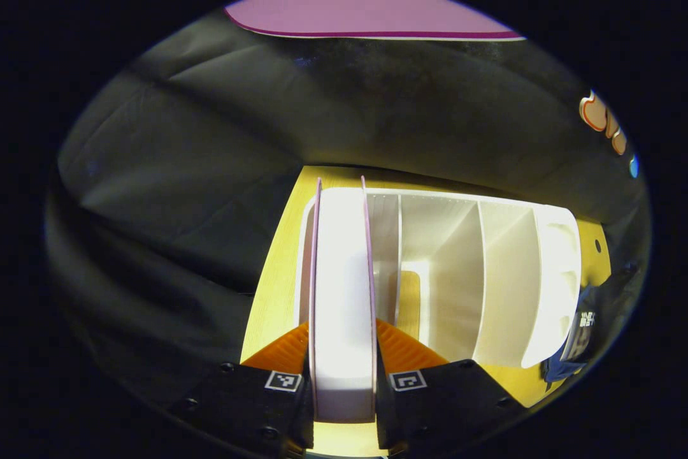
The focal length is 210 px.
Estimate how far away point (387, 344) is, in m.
0.099
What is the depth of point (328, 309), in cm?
11.2
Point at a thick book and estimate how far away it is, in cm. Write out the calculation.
Pixel: (343, 299)
Edge pixels: (309, 305), (374, 305)
Span in pixels = 374 - 309 = 65 px
True span ~ 3.8 cm
Depth = focal length * true span / span in pixels = 210 * 3.8 / 65 = 12.3 cm
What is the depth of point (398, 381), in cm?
6.0
